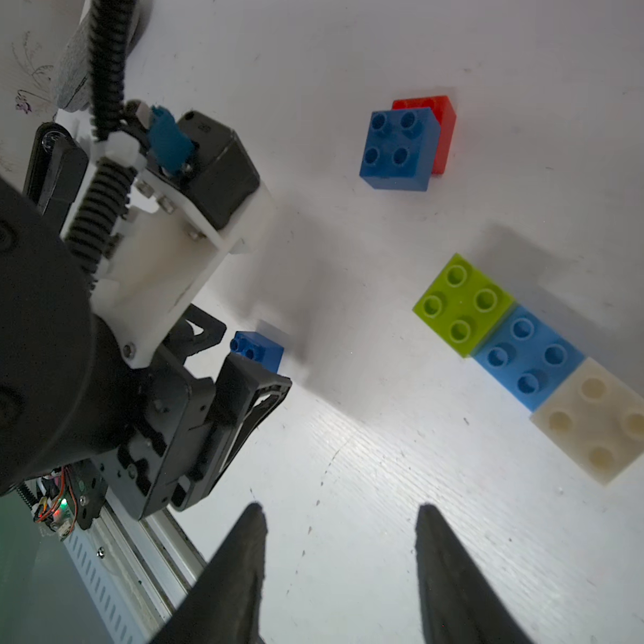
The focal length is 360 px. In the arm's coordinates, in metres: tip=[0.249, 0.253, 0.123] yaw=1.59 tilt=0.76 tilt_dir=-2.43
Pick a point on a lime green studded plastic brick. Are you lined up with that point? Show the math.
Lime green studded plastic brick: at (465, 305)
Spot straight below the gripper: (444, 441)
Offset right in the image ~ 0.020 m
Offset up in the image ~ 0.064 m
Image right, in the arm's axes = (cos(yaw), sin(yaw)) = (cos(1.59), sin(1.59)) = (-0.019, 1.000)
Image up, in the arm's axes = (-sin(yaw), cos(yaw)) = (-1.000, -0.019)
Move = offset right * image right + offset up * image up = 0.020 * (-0.019, 1.000) + 0.064 * (-1.000, -0.019) = (-0.064, 0.019) m
New position = tip + move = (0.249, 0.253) + (-0.064, 0.019) = (0.185, 0.272) m
Distance to move = sqrt((-0.064)**2 + 0.019**2) = 0.067 m
Lined up (within 0.02 m)? 0.067 >= 0.02, so no
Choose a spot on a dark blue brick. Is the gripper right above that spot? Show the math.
Dark blue brick: at (403, 132)
Spot straight below the gripper: (444, 441)
Offset right in the image ~ -0.004 m
Offset up in the image ~ 0.143 m
Image right, in the arm's axes = (cos(yaw), sin(yaw)) = (cos(1.59), sin(1.59)) = (-0.019, 1.000)
Image up, in the arm's axes = (-sin(yaw), cos(yaw)) = (-1.000, -0.019)
Move = offset right * image right + offset up * image up = -0.004 * (-0.019, 1.000) + 0.143 * (-1.000, -0.019) = (-0.143, -0.007) m
New position = tip + move = (0.249, 0.253) + (-0.143, -0.007) = (0.106, 0.246) m
Distance to move = sqrt((-0.143)**2 + (-0.007)**2) = 0.143 m
Lined up (within 0.02 m)? 0.143 >= 0.02, so no
